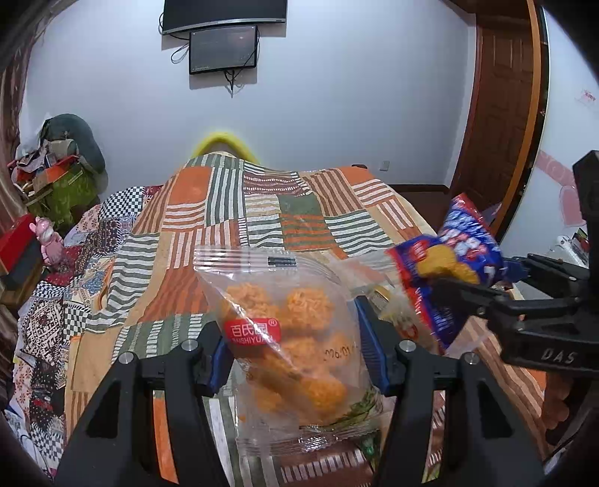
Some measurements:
What's the depth to pixel (361, 184)? 66 cm.
Guess how far pixel (326, 51) is from the lens. 107 cm.
Checking: how far is pixel (252, 84) from my camera right now? 112 cm.
